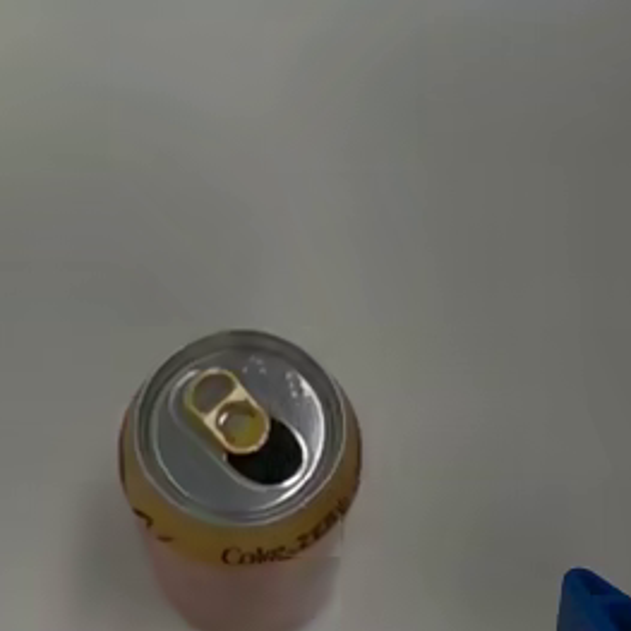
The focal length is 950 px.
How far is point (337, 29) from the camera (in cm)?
48.9
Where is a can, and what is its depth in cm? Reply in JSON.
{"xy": [243, 483], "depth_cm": 23.7}
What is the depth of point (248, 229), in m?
0.428
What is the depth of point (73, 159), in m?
0.453
